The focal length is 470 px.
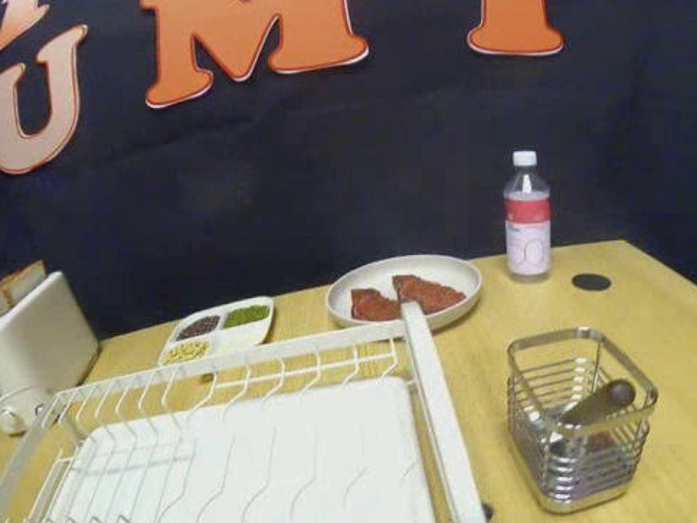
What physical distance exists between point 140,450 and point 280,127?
0.52 metres

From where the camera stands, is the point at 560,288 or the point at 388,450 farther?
the point at 560,288

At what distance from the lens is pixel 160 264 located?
0.76 meters

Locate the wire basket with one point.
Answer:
(583, 421)

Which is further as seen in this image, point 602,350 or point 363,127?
point 363,127

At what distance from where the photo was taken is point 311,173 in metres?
0.71

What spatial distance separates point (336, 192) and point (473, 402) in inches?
17.76

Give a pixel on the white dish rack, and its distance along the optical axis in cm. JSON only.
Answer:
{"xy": [213, 479], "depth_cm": 34.0}

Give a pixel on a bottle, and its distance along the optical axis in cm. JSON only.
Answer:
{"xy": [529, 218], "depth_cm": 53.7}

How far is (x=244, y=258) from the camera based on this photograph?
76.0 cm

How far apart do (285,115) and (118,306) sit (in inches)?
18.22

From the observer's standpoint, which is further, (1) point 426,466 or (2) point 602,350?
(1) point 426,466

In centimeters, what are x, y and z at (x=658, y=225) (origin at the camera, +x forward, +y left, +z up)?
(69.9, -52.4, 10.5)

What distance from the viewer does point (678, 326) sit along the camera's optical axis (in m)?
0.41

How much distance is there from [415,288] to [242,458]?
12.69 inches

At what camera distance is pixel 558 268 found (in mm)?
603

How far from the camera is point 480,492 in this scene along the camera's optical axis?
275 mm

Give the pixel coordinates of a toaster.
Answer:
(25,343)

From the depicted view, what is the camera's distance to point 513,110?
66.3cm

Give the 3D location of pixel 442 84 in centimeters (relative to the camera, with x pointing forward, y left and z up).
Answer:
(65.7, -12.0, 31.2)

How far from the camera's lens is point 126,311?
2.605ft

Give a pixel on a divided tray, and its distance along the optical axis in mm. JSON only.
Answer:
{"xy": [219, 330], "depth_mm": 596}
